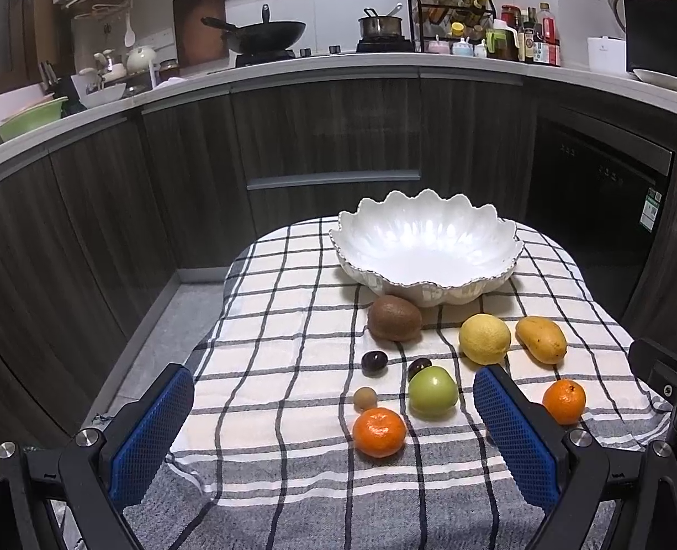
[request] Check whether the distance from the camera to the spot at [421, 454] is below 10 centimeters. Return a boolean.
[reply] False
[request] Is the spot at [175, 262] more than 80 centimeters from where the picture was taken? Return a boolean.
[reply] True
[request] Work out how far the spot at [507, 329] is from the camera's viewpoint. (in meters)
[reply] 0.331 meters
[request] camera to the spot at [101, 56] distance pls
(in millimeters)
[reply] 1053 millimeters
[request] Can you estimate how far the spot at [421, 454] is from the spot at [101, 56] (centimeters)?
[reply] 185.5 centimeters
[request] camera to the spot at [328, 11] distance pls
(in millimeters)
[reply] 1188 millimeters
